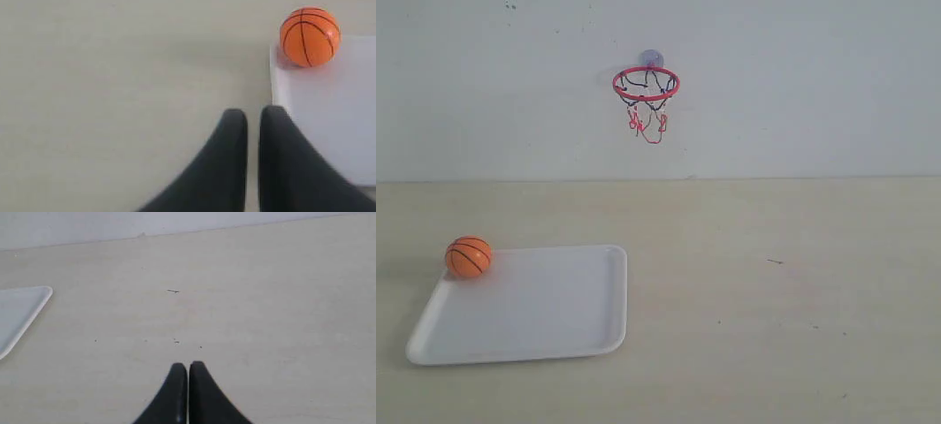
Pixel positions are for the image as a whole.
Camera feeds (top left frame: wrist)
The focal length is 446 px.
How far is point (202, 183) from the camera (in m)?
0.08
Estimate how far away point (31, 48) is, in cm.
46.6
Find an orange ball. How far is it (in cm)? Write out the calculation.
Pixel: (310, 35)
Edge pixels: (279, 37), (341, 37)
Apparent size = 341 - 279 = 62 px
Physical size ≈ 6.0 cm
Depth = focal length · physical size / apparent size = 446 · 6.0 / 62 = 43.2 cm
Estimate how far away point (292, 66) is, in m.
0.45
